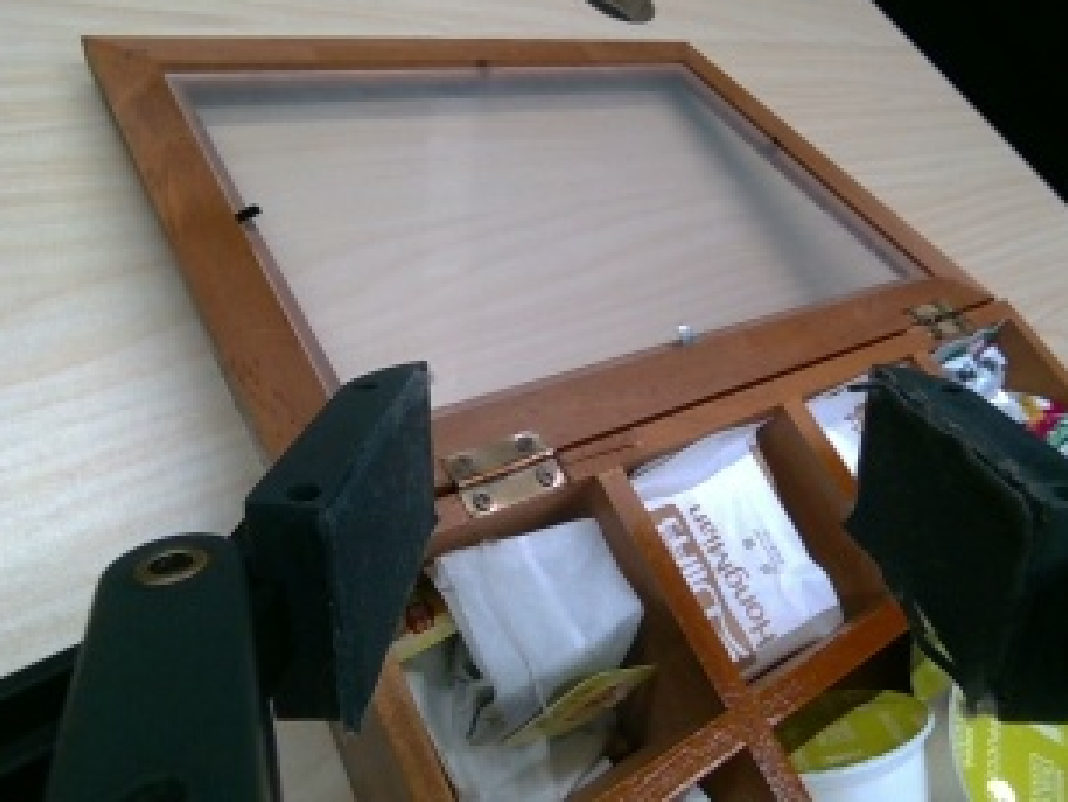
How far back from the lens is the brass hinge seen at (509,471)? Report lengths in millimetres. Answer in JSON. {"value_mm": 165}
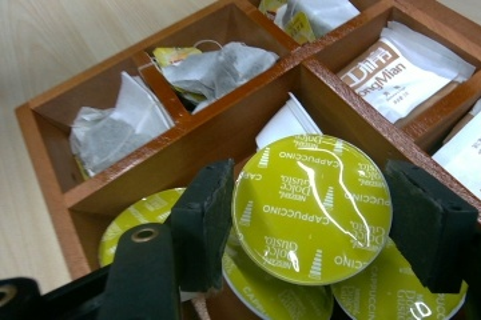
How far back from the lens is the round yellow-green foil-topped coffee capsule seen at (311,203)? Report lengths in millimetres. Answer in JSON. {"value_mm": 82}
